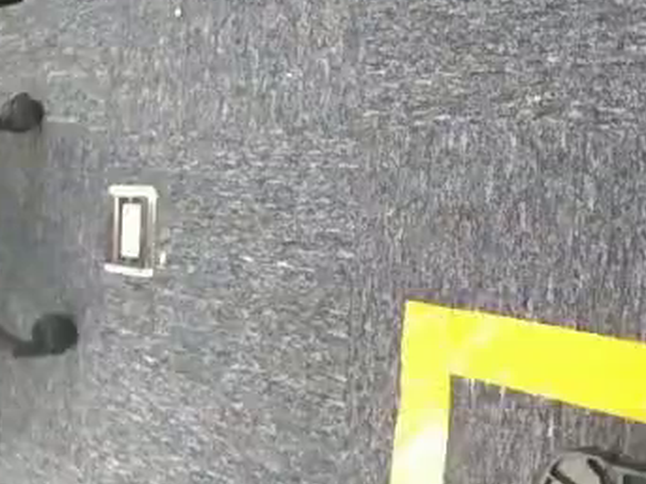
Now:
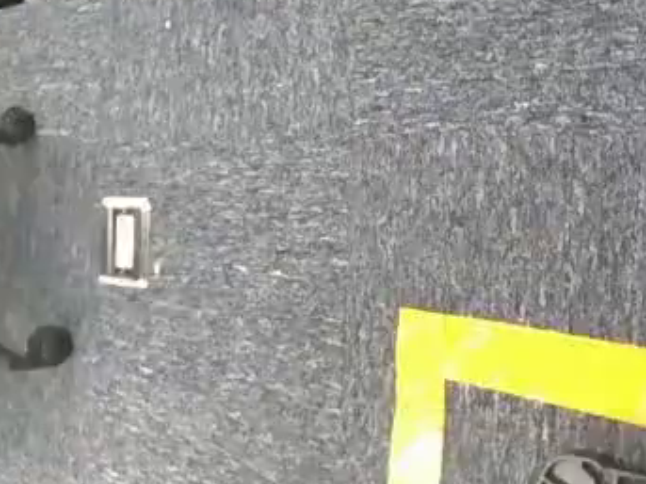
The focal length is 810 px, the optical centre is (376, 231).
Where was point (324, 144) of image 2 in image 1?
[333, 135]
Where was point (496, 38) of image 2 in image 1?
[508, 31]
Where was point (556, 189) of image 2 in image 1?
[566, 184]
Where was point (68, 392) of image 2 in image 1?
[72, 380]
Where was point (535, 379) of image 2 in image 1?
[542, 375]
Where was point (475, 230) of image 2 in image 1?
[484, 224]
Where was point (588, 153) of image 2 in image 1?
[600, 148]
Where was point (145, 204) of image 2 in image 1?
[152, 192]
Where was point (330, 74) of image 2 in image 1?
[340, 65]
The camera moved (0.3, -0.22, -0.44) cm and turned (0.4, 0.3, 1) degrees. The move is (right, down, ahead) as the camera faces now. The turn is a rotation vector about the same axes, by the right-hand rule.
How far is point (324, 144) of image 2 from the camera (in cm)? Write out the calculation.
Match in image 1: (333, 135)
Lens distortion: small
Corrected for the turn = (333, 135) rotated by (-0.4, -0.3, -1) degrees = (327, 142)
Disparity in x = 327 - 324 = 3 px, too small to triangulate
Estimated depth ≈ 82.8 cm
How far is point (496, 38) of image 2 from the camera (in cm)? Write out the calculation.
Match in image 1: (508, 31)
Lens distortion: small
Corrected for the turn = (508, 31) rotated by (-0.4, -0.3, -1) degrees = (500, 35)
Disparity in x = 500 - 496 = 4 px, too small to triangulate
Estimated depth ≈ 69.9 cm
